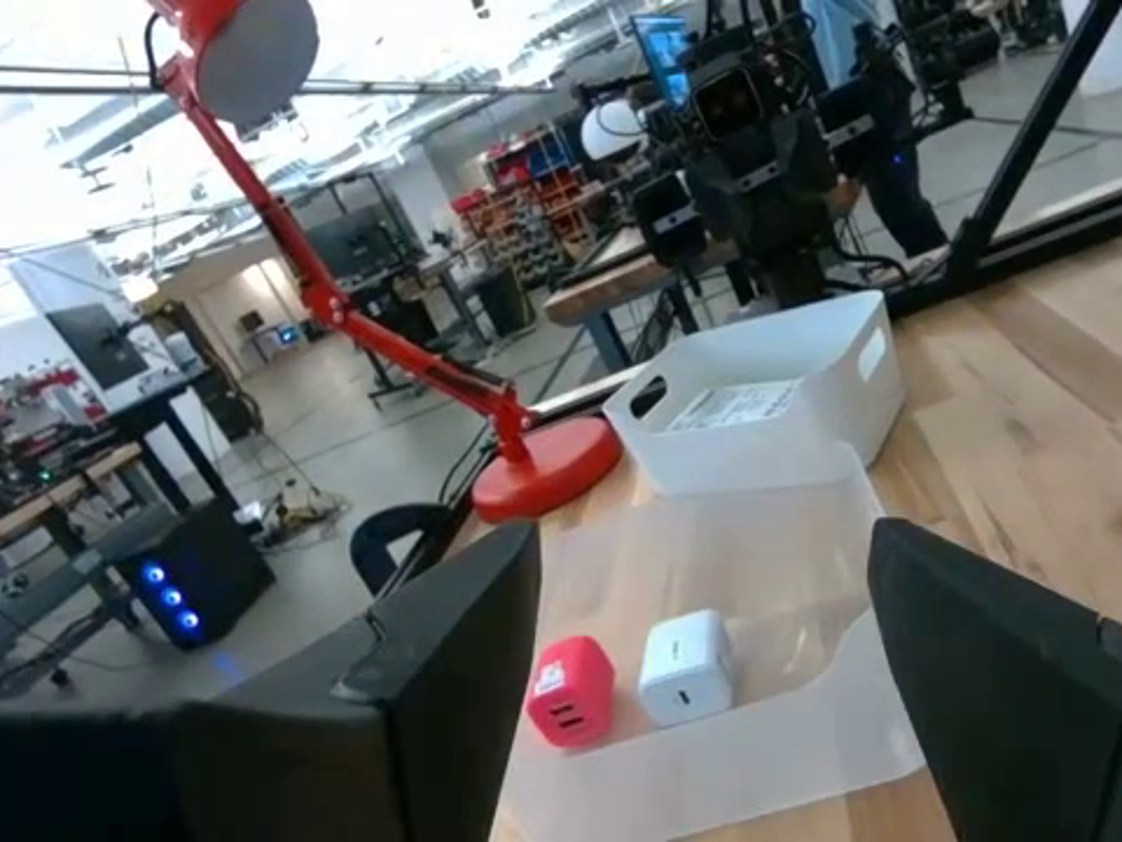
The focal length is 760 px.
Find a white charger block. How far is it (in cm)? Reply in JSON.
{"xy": [686, 656], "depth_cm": 34.5}
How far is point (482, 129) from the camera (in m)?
4.756
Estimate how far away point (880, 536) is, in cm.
10.4
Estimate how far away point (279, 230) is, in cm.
67.8
